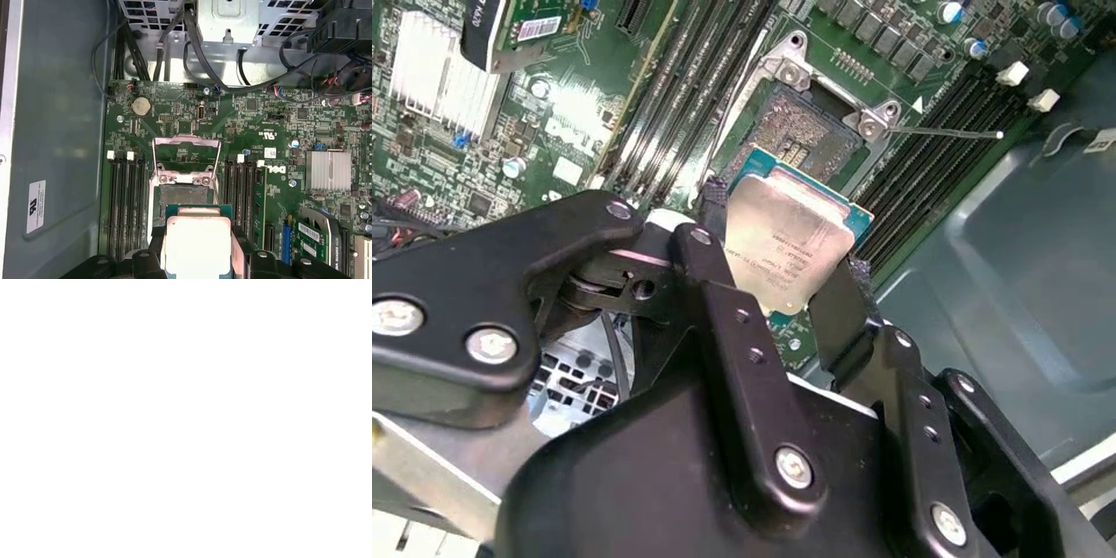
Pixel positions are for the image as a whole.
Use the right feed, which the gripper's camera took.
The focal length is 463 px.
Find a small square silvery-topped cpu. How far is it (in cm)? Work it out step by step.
Position in the image: (787, 244)
Opposite edges: (726, 203), (832, 270)
Size in the image = sqrt((832 - 726)^2 + (270 - 203)^2) = 125 px
Physical size: about 4.1 cm
Distance = focal length * physical size / size in the image = 463 * 4.1 / 125 = 15.2 cm
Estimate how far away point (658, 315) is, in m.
0.109
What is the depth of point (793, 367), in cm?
31.2
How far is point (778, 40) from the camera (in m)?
0.207
